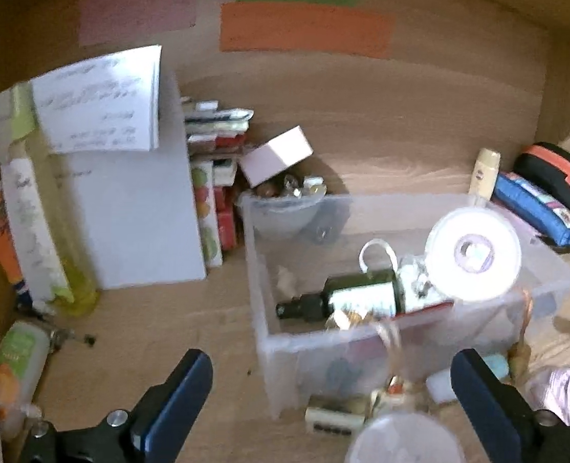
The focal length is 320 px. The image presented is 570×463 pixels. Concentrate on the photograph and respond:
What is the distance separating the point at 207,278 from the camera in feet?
0.994

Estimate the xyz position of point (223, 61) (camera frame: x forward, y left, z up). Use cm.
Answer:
(32.4, 7.7, 19.8)

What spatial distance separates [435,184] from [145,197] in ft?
1.324

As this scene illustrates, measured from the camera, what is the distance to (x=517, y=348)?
0.186 m

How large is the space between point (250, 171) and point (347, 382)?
22.5 cm

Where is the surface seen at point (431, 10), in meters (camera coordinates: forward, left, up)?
(0.312, -0.178, 0.305)

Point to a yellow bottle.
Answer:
(51, 242)

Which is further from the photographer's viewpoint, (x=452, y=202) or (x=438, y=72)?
(x=438, y=72)

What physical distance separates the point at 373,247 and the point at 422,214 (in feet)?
0.205

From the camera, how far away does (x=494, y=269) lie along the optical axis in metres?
0.168

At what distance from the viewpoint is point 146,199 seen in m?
0.257

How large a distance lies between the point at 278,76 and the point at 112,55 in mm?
219

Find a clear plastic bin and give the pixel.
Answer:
[280, 344]

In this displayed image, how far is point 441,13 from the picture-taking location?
31.3 cm

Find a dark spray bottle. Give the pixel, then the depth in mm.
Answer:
(357, 293), 210 mm

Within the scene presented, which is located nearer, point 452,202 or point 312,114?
point 452,202

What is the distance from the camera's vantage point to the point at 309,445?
0.157 metres

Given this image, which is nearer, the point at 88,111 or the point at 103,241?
the point at 88,111

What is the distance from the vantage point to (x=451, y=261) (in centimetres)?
18.3

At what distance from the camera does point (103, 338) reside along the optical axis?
0.232m
